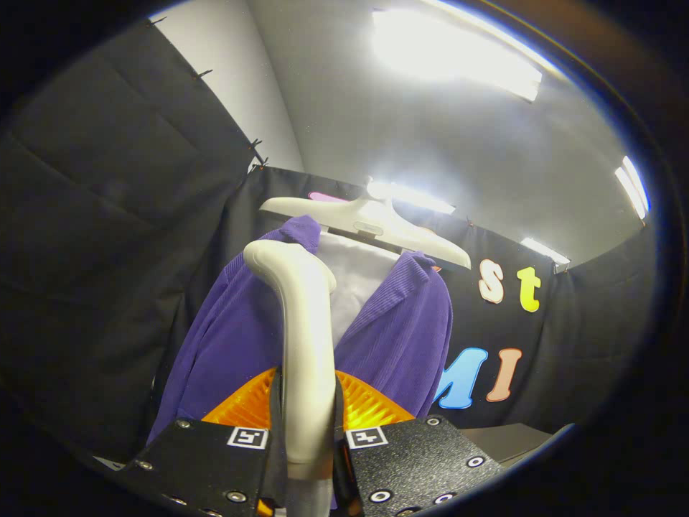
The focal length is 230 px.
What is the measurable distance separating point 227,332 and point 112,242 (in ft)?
1.956

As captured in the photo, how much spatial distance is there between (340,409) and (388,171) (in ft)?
9.589

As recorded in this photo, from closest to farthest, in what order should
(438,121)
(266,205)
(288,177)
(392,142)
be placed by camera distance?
(266,205)
(288,177)
(438,121)
(392,142)

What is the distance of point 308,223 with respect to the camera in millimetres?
343

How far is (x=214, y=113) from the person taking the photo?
761mm

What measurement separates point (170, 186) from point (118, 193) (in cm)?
24.0

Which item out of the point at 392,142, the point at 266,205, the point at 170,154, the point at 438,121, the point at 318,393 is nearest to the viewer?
the point at 318,393

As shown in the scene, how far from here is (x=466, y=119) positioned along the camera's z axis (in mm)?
1598

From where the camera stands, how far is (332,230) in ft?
1.243

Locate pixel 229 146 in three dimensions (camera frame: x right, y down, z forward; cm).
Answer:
(-55.6, -67.2, 96.6)

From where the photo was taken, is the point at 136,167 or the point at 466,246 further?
the point at 466,246

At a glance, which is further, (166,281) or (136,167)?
(166,281)

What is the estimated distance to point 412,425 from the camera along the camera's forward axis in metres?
0.064

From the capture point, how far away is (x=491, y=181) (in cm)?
216.5

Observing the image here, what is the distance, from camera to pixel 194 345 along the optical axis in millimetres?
241

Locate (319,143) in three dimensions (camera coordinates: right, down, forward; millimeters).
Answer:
(-247, -1578, 2486)

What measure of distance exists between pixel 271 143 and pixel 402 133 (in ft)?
4.313

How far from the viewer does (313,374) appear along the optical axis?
0.105 metres

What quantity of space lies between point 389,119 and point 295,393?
2.522 meters

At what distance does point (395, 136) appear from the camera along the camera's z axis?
212.3 cm

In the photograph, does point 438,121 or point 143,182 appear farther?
point 438,121

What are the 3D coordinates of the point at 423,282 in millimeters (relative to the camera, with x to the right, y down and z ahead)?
(106, 35, 298)

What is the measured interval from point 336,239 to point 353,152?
2.579m
